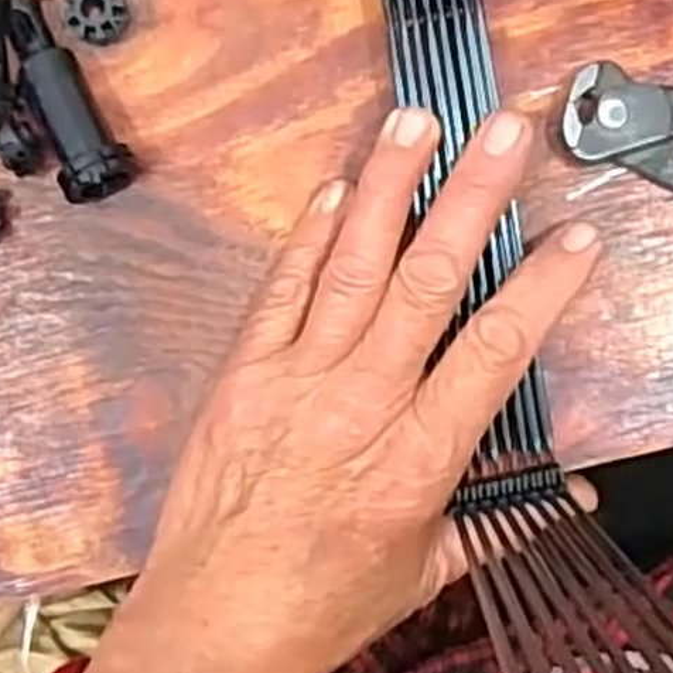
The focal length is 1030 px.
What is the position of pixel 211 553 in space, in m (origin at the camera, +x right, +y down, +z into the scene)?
(-0.036, 0.062, 0.302)

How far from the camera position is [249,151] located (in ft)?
1.071

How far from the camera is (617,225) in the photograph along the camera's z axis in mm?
324

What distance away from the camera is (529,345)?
301 mm

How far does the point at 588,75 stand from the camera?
30.9cm

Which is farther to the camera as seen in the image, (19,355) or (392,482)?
(19,355)

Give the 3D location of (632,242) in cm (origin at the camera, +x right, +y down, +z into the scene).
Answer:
(9.4, -3.0, 32.4)

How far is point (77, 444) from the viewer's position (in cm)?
33.5

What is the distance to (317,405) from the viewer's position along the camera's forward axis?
0.297 metres

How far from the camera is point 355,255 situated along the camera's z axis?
0.298 m

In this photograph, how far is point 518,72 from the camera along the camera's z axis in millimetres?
323

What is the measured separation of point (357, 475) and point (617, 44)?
15.8 centimetres

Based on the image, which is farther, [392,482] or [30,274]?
[30,274]

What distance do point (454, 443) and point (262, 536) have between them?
0.061 m

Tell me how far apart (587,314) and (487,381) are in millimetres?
46

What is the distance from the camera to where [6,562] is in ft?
1.098

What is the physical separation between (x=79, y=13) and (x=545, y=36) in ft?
0.478

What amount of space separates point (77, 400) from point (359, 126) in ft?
0.414

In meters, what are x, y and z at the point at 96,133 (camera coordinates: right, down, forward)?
(-0.073, -0.062, 0.316)

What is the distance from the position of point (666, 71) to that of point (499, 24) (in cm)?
5.5

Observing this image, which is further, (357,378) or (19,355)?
(19,355)
